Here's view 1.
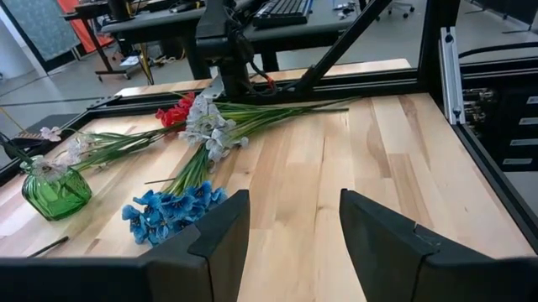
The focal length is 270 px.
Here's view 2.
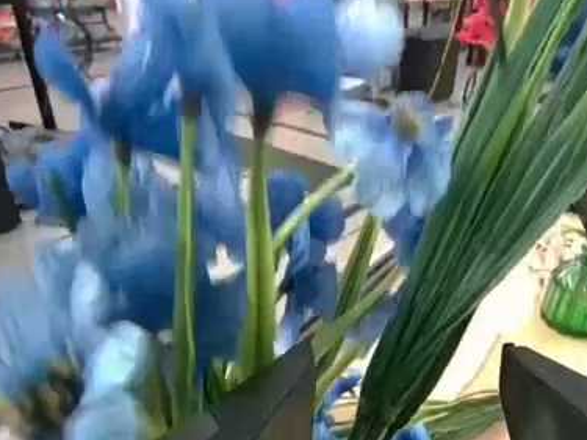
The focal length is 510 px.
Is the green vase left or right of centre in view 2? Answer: right
